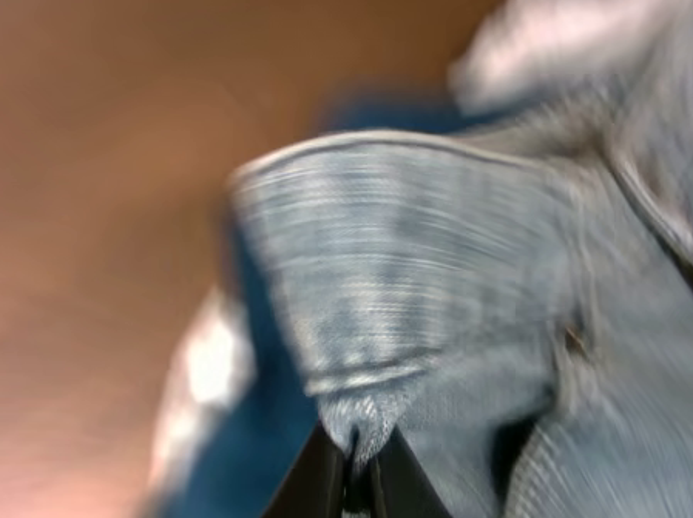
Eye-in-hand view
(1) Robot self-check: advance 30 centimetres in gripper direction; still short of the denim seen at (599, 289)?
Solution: No.
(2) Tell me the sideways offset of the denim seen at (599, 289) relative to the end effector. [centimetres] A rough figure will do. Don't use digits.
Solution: Right by twelve centimetres.
